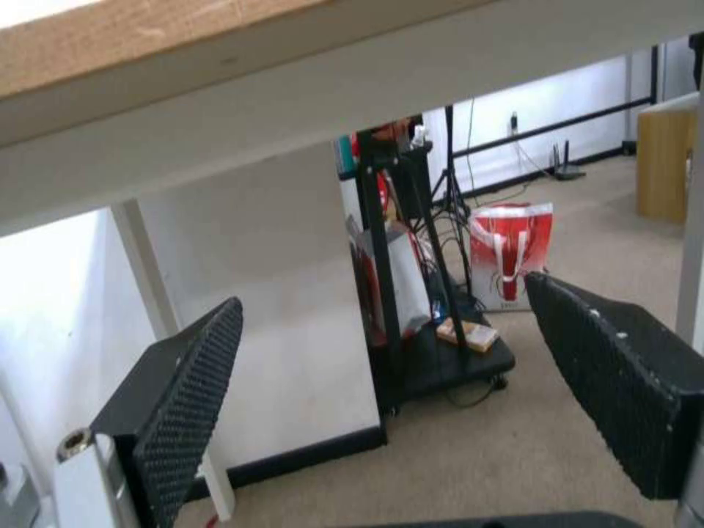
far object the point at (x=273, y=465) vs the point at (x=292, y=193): point at (x=273, y=465)
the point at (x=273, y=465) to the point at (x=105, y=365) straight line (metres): 0.48
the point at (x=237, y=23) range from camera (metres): 0.16
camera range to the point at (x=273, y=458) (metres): 1.00
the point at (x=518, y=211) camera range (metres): 1.35
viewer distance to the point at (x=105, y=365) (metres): 0.90
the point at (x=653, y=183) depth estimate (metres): 1.81
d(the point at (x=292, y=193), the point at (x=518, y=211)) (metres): 0.92
